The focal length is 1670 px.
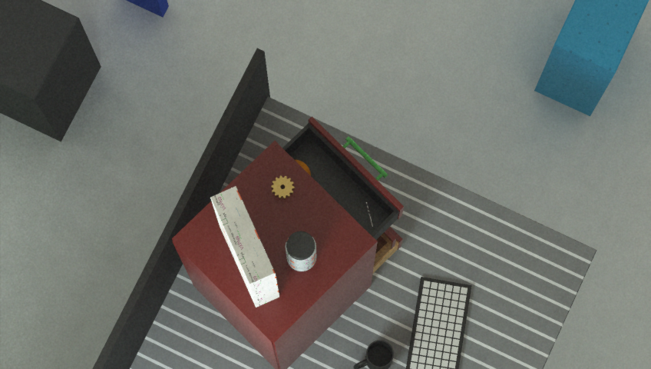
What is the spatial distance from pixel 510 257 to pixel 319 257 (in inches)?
30.62

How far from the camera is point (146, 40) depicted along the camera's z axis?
5.15 metres

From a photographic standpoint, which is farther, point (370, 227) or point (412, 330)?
point (412, 330)

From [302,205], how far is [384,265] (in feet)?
2.07

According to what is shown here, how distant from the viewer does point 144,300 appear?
3959 mm

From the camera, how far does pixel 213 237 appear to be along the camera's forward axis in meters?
3.65

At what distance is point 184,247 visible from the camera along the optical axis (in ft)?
11.97

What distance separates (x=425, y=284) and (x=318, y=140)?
63.7 centimetres

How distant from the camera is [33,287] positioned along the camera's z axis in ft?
16.33

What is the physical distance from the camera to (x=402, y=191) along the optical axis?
4.29 metres

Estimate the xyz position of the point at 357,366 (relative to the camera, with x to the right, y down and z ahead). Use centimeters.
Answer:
(7.8, 44.7, 411.2)

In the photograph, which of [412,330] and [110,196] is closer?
[412,330]

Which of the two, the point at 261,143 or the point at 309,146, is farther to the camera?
the point at 261,143

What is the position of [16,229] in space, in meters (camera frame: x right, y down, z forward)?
(-0.928, 0.135, 5.016)

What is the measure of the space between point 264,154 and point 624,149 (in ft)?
5.65

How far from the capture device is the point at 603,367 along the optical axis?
16.141ft

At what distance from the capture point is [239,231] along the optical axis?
3349 mm
